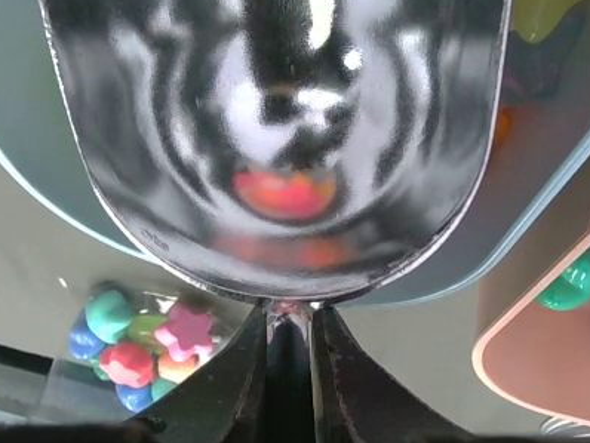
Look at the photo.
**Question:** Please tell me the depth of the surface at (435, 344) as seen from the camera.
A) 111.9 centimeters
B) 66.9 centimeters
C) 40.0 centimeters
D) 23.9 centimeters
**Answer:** D)

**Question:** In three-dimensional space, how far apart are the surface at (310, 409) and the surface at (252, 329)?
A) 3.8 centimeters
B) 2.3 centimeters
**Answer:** A)

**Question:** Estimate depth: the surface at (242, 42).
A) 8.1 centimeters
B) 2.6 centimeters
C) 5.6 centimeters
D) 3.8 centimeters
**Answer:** A)

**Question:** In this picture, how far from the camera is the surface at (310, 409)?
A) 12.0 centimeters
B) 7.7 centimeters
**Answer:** B)

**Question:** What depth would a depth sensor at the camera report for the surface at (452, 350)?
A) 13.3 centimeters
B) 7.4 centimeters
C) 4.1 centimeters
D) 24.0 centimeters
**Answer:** D)

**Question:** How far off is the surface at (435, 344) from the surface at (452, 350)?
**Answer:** 0.8 centimeters

